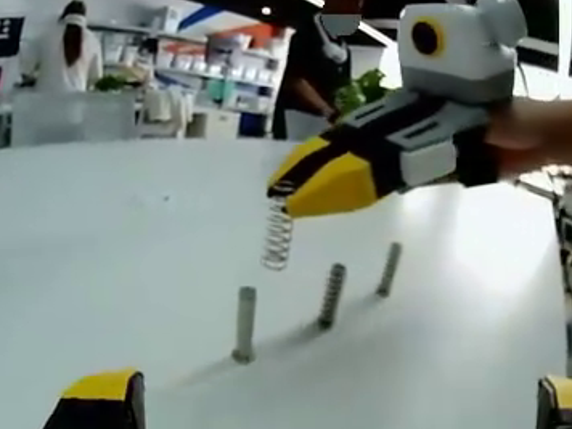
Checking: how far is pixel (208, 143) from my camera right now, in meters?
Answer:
1.165
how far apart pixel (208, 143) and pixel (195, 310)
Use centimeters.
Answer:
96.3
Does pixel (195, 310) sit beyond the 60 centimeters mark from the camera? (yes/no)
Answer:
No
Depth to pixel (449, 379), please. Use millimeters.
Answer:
226
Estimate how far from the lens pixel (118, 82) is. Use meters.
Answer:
2.966
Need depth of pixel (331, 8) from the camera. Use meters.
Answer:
1.318
